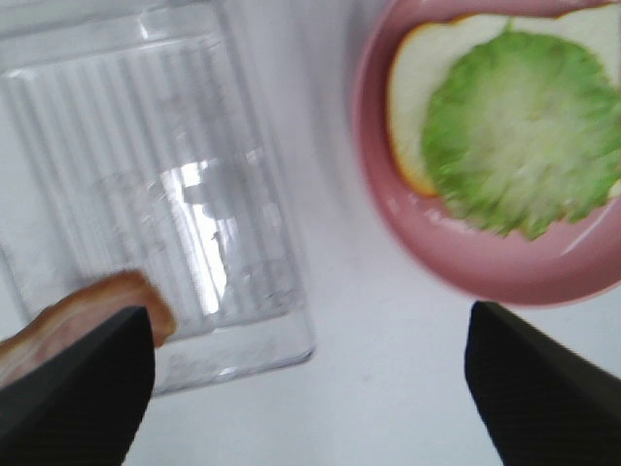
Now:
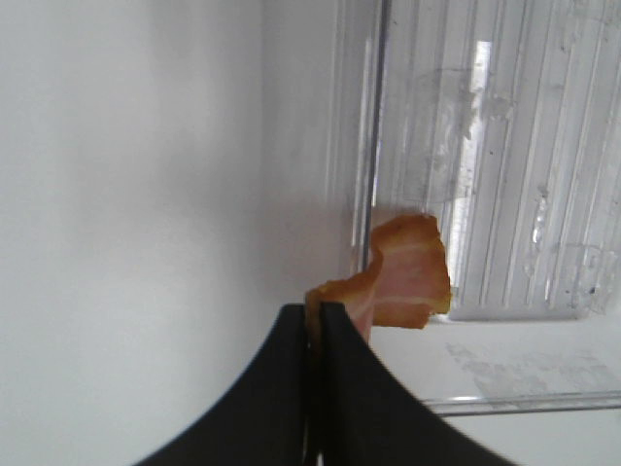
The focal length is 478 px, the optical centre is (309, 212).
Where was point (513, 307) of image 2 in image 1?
[231, 318]
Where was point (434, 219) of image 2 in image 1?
[137, 273]
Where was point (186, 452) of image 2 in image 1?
on the gripper
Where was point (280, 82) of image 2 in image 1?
out of view
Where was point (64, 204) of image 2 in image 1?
out of view
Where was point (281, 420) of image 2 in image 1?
on the gripper
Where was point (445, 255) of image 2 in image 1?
[161, 294]
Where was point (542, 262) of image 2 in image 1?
[238, 280]
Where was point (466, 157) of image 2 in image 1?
[147, 225]
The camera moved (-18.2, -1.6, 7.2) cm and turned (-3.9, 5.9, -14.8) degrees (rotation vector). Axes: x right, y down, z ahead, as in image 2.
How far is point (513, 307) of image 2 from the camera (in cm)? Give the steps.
In image 1: (231, 318)
Lens distortion: small
Corrected for the turn = (231, 318) rotated by (3.9, -5.9, 14.8) degrees = (160, 257)
Shift in x = 160 − 513 = -353 px
Pixels from centre = 160 − 309 = -149 px
Depth = (focal length × move right − pixels from centre × move ahead) / shift = (478 × (-18.2) − (-149) × 7.2) / (-353) = (-8699.6 − (-1072.8)) / (-353) = -7626.8 / (-353) = 21.6 cm
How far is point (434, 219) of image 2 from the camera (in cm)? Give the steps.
In image 1: (137, 273)
Lens distortion: small
Corrected for the turn = (137, 273) rotated by (3.9, -5.9, 14.8) degrees = (74, 188)
Shift in x = 74 − 434 = -360 px
Pixels from centre = 74 − 309 = -235 px
Depth = (focal length × move right − pixels from centre × move ahead) / shift = (478 × (-18.2) − (-235) × 7.2) / (-360) = (-8699.6 − (-1692)) / (-360) = -7007.6 / (-360) = 19.5 cm
